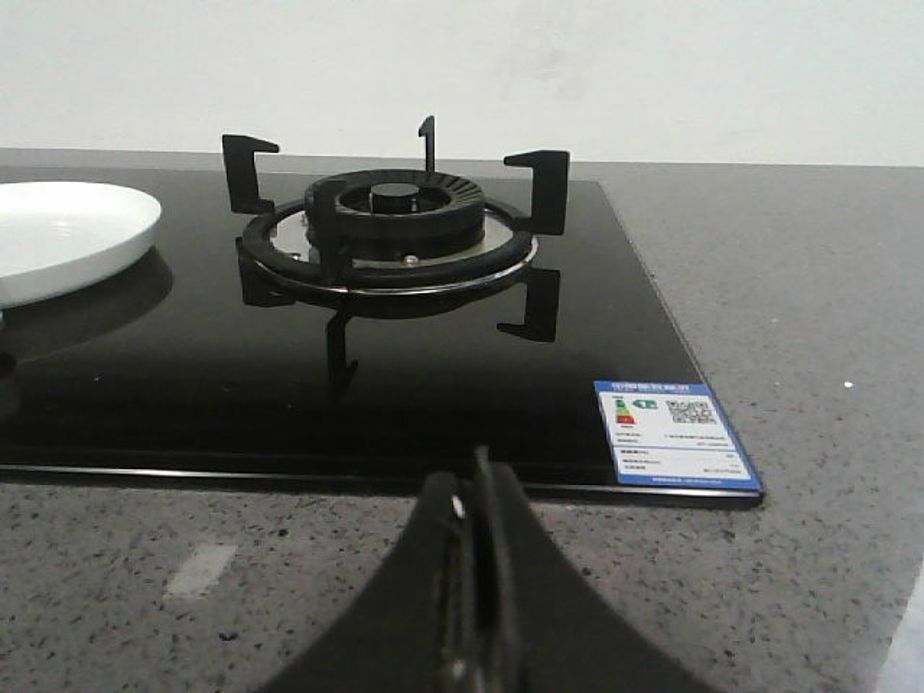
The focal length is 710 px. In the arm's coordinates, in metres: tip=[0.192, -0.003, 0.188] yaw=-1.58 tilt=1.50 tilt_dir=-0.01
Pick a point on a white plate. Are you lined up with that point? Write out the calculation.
White plate: pixel (68, 234)
Going straight down, the gripper lands: below the image
Gap right in the image ≈ -0.245 m
Gap up in the image ≈ 0.333 m
Image right, in the arm's axes = (cos(yaw), sin(yaw)) = (cos(-1.58), sin(-1.58)) = (-0.009, -1.000)
Image up, in the arm's axes = (-sin(yaw), cos(yaw)) = (1.000, -0.009)
Move = gap right × image right + gap up × image up = -0.245 × (-0.009, -1.000) + 0.333 × (1.000, -0.009) = (0.335, 0.242) m
Target = tip + move = (0.192, -0.003) + (0.335, 0.242) = (0.527, 0.239) m
Distance to move = √(0.335² + 0.242²) = 0.413 m
Lined up (within 0.02 m)? 0.413 ≥ 0.02, so no
